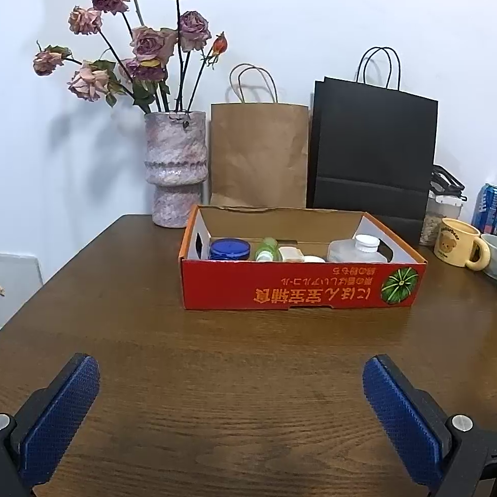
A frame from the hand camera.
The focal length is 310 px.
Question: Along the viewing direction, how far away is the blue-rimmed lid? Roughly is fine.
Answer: 51 cm.

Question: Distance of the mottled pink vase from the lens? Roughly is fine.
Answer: 54 cm.

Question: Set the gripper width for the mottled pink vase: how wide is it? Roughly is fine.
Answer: 12 cm.

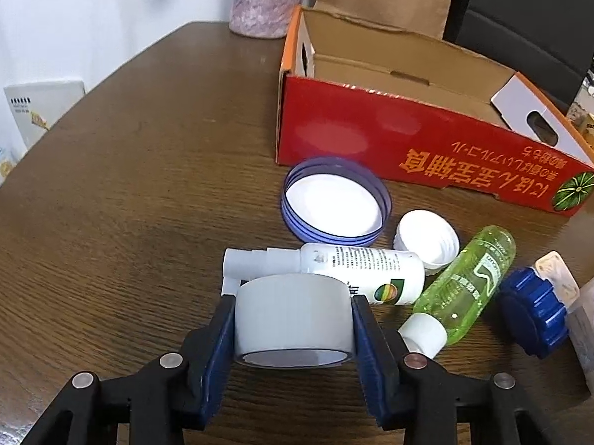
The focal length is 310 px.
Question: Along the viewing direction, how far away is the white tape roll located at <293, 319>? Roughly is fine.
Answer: 9 cm.

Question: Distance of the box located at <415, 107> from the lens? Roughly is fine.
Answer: 16 cm.

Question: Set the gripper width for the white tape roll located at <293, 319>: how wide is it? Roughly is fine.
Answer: 4 cm.

